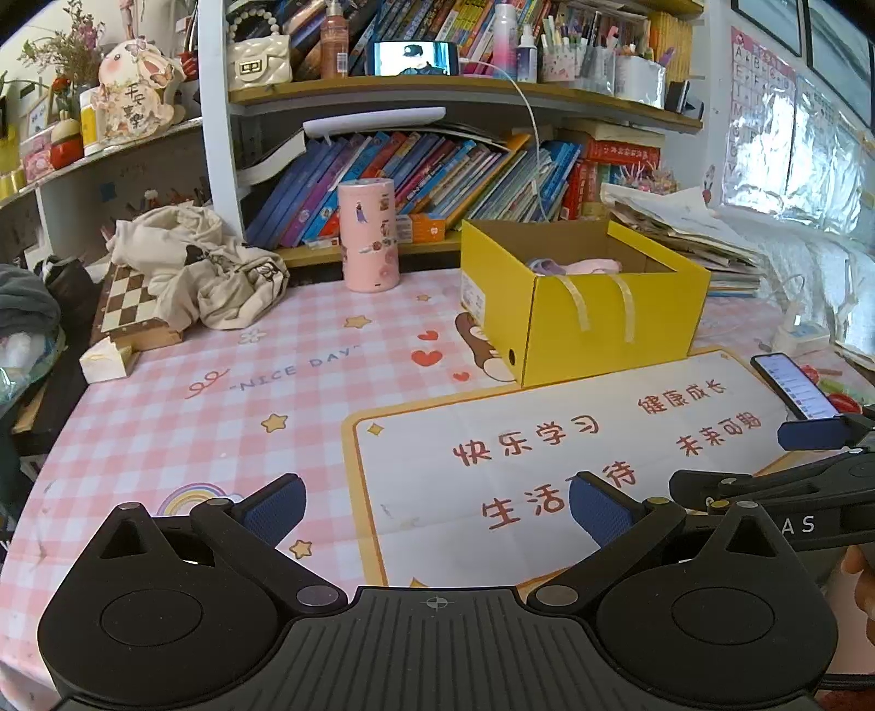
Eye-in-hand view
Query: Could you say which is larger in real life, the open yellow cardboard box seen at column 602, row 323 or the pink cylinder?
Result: open yellow cardboard box
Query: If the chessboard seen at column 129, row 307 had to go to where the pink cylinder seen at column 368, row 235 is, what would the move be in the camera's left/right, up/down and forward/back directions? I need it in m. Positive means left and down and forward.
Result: [-0.34, -0.10, 0.10]
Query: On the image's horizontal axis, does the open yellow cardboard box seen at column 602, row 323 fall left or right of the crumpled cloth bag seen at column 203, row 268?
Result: right
